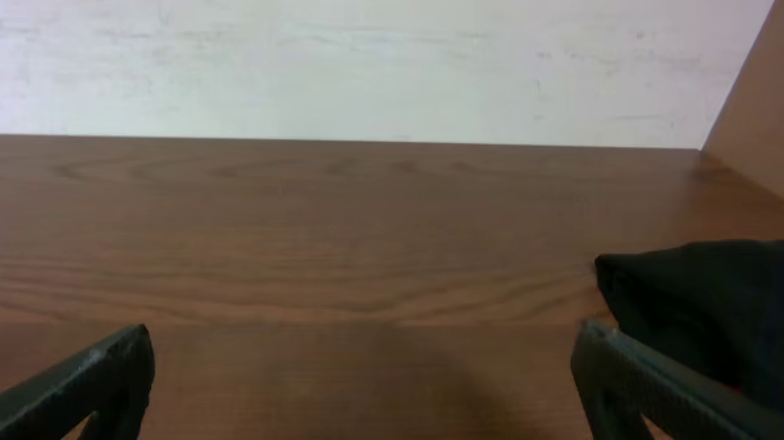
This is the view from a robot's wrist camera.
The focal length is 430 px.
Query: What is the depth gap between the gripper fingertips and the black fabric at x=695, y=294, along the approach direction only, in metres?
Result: 0.158
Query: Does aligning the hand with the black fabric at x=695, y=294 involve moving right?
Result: Yes
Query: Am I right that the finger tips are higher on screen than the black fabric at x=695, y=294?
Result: No
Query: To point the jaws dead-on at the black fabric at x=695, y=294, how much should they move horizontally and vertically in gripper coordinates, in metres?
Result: 0.220 to the right and 0.100 down
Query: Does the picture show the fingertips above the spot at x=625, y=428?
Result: Yes
